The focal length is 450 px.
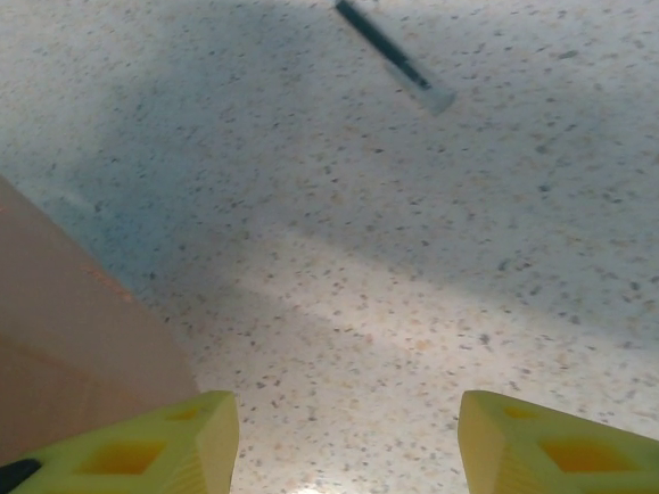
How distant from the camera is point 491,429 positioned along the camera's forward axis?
0.074 metres

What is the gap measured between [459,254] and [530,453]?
0.135 metres

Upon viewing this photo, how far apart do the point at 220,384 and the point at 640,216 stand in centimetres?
20.6

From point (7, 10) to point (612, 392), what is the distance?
0.524 m

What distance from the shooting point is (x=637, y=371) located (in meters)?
0.159

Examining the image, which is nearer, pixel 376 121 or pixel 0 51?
pixel 376 121

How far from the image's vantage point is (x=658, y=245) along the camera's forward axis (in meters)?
0.163

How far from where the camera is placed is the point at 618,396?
16.0 cm

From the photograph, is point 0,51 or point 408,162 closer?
point 408,162

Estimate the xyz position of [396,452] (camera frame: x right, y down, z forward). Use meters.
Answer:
(0.029, 0.088, 0.189)

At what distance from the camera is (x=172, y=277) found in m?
0.260

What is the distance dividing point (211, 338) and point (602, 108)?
0.215m

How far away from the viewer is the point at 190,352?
245 mm

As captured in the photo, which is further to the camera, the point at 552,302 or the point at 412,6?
the point at 412,6

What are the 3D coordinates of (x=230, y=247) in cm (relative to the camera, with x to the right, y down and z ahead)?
(-5.4, 0.0, 24.6)

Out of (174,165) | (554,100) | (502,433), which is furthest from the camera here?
(174,165)

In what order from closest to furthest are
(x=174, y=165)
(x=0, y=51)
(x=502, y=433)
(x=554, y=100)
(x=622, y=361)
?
(x=502, y=433)
(x=622, y=361)
(x=554, y=100)
(x=174, y=165)
(x=0, y=51)

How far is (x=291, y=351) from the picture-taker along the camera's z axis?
0.219 meters

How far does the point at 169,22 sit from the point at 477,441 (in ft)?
1.059

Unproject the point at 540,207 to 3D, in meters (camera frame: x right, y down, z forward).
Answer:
(0.088, -0.016, 0.183)

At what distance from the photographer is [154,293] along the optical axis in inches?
10.35

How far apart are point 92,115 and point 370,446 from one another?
289 millimetres

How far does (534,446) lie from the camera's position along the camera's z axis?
67 mm
